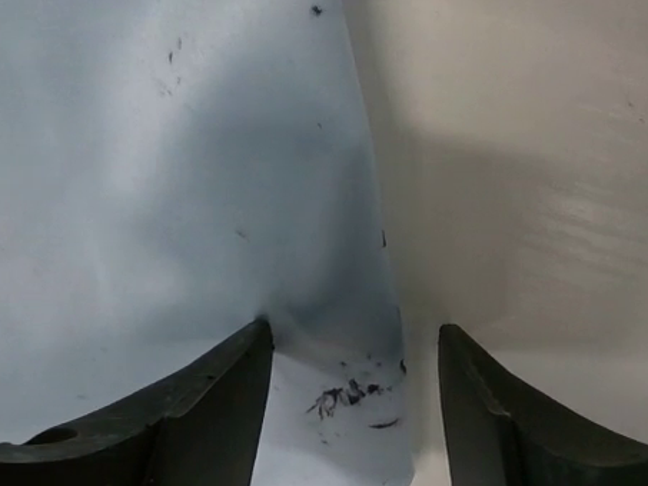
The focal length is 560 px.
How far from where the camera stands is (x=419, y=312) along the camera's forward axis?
0.14 m

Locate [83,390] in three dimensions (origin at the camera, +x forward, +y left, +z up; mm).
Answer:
(170, 71, -44)

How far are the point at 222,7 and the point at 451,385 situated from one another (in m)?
0.09

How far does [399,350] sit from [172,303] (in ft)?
0.19

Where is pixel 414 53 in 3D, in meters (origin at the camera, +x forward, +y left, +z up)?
(0.111, -0.018, 0.037)

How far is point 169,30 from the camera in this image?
0.11 m

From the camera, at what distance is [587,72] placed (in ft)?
0.35

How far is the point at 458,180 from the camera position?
0.12 m

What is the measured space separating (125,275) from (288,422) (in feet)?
0.20

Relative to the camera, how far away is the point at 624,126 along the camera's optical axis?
0.362 feet

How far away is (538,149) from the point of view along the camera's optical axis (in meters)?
0.12

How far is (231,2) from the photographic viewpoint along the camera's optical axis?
108 millimetres

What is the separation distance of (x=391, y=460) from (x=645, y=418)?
0.07 m

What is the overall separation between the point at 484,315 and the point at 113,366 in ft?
0.34

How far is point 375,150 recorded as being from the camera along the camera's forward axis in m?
0.12

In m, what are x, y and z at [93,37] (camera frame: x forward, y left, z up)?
(0.119, 0.046, 0.041)

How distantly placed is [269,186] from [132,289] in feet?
0.16

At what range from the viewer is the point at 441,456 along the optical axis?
171mm
